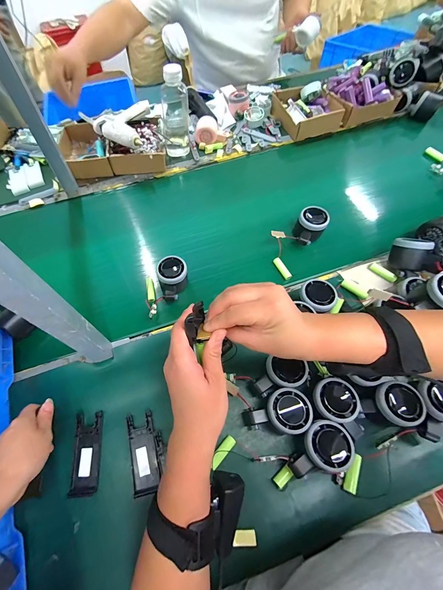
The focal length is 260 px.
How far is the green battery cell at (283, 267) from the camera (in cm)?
52.2
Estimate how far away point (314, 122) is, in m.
0.70
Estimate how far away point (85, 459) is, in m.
0.37
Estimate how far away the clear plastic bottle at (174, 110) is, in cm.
62.7
